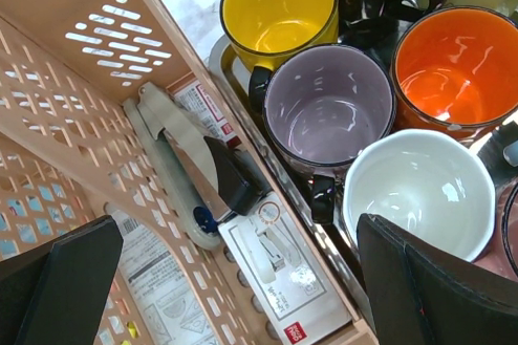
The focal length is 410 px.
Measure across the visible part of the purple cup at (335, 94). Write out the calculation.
Real size ≈ 9.2 cm
Endpoints: (291, 165), (363, 52)
Size in the image = √((363 − 291)² + (165 − 52)²) = 134 px
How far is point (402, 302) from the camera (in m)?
0.11
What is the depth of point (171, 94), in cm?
37.0
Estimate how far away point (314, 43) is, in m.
0.29
